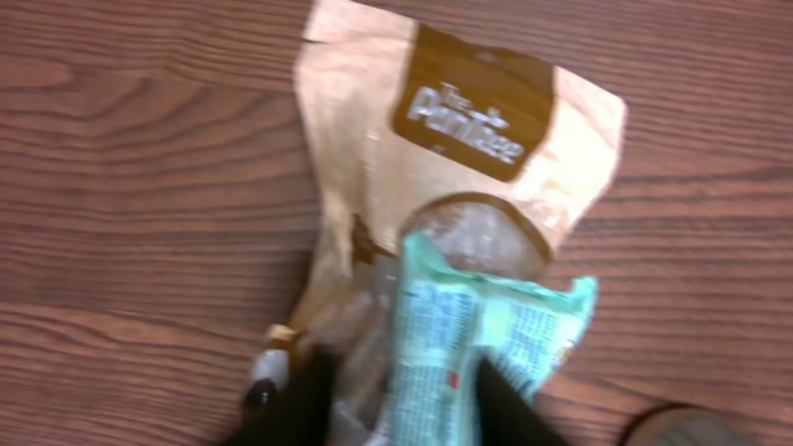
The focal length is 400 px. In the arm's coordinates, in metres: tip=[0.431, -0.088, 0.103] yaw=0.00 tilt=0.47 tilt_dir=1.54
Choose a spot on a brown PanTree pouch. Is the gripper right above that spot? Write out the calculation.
Brown PanTree pouch: pixel (466, 136)
Going straight down, the gripper lands at: (392, 320)
Error right in the picture ≈ 0.031 m
Error up in the picture ≈ 0.074 m
Picture right, in the arm's axes = (cos(yaw), sin(yaw)) = (cos(0.00), sin(0.00)) = (1.000, 0.000)
Picture up, in the arm's axes = (-sin(yaw), cos(yaw)) = (0.000, 1.000)
Move = error right × picture right + error up × picture up = 0.031 × (1.000, 0.000) + 0.074 × (0.000, 1.000) = (0.031, 0.074) m
Target = tip + move = (0.431, -0.088) + (0.031, 0.074) = (0.462, -0.014) m
Distance to move = √(0.031² + 0.074²) = 0.080 m
Lined up (within 0.02 m)? 0.080 ≥ 0.02, so no
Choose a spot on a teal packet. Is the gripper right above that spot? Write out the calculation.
Teal packet: pixel (472, 315)
Going straight down, the gripper lands at: (392, 320)
Error right in the picture ≈ 0.027 m
Error up in the picture ≈ 0.003 m
Picture right, in the arm's axes = (cos(yaw), sin(yaw)) = (cos(0.00), sin(0.00)) = (1.000, 0.000)
Picture up, in the arm's axes = (-sin(yaw), cos(yaw)) = (0.000, 1.000)
Move = error right × picture right + error up × picture up = 0.027 × (1.000, 0.000) + 0.003 × (0.000, 1.000) = (0.027, 0.003) m
Target = tip + move = (0.431, -0.088) + (0.027, 0.003) = (0.458, -0.085) m
Distance to move = √(0.027² + 0.003²) = 0.027 m
Lined up (within 0.02 m)? 0.027 ≥ 0.02, so no
